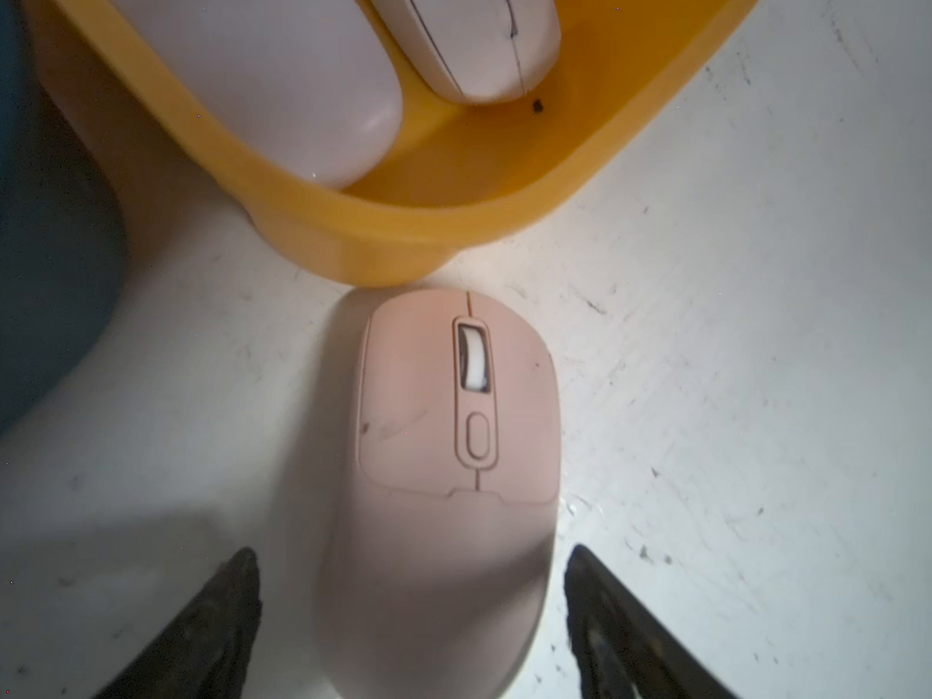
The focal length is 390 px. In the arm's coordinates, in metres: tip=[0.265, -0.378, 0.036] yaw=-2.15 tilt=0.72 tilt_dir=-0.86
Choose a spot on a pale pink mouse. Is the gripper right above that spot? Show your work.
Pale pink mouse: pixel (453, 460)
Going straight down, the gripper lands at: (410, 563)
Gap right in the image ≈ 0.008 m
Gap up in the image ≈ 0.023 m
Image right, in the arm's axes = (cos(yaw), sin(yaw)) = (cos(-2.15), sin(-2.15)) = (-0.547, -0.837)
Image up, in the arm's axes = (-sin(yaw), cos(yaw)) = (0.837, -0.547)
Move = gap right * image right + gap up * image up = 0.008 * (-0.547, -0.837) + 0.023 * (0.837, -0.547) = (0.015, -0.019) m
New position = tip + move = (0.265, -0.378) + (0.015, -0.019) = (0.280, -0.397) m
Length of the move = sqrt(0.015^2 + (-0.019)^2) = 0.024 m
Lined up (within 0.02 m)? 0.024 >= 0.02, so no
